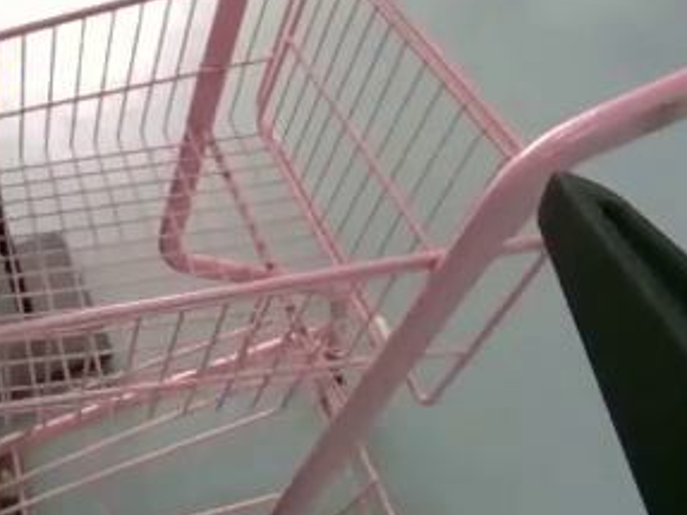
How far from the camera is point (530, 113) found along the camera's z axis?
2005 millimetres

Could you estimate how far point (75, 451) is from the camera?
111.4 cm

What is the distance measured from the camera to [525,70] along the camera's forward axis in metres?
2.114

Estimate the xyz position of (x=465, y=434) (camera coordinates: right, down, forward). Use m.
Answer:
(0.181, 0.281, 1.320)

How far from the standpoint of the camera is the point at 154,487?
1115 millimetres

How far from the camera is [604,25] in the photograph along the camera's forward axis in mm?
2283

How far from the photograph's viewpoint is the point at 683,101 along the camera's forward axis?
1.505 ft

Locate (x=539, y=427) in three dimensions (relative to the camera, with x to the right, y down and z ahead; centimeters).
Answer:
(29.8, 27.0, 135.0)

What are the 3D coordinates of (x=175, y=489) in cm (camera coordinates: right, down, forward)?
(-24.5, 33.9, 112.1)

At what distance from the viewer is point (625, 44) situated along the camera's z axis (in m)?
2.242

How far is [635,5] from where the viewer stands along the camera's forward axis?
2.372 m

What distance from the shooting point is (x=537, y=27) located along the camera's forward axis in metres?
2.233
